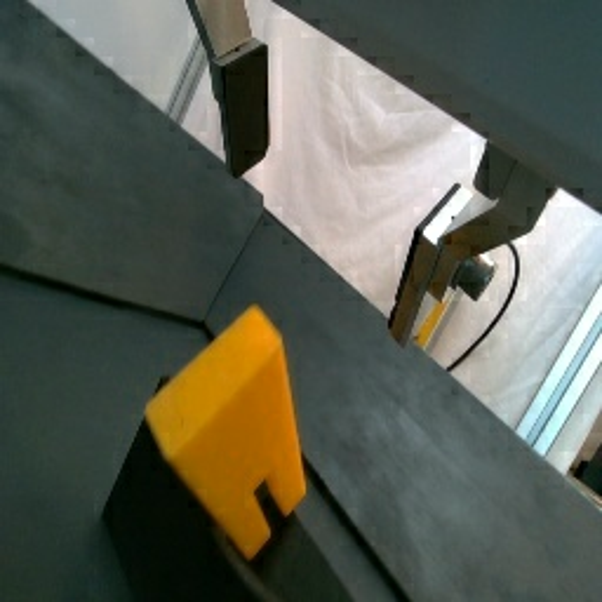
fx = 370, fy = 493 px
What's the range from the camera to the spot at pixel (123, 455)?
Approximately 0.257 meters
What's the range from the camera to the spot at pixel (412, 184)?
Approximately 0.641 meters
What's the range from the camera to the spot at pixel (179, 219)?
Approximately 0.491 meters
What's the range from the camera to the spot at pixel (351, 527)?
Approximately 0.365 meters
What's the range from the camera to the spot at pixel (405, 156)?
Approximately 0.657 meters
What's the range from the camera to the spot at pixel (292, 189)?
Approximately 0.783 meters
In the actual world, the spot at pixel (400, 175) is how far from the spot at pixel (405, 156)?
Approximately 0.027 meters
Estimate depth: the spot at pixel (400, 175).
Approximately 0.656 meters
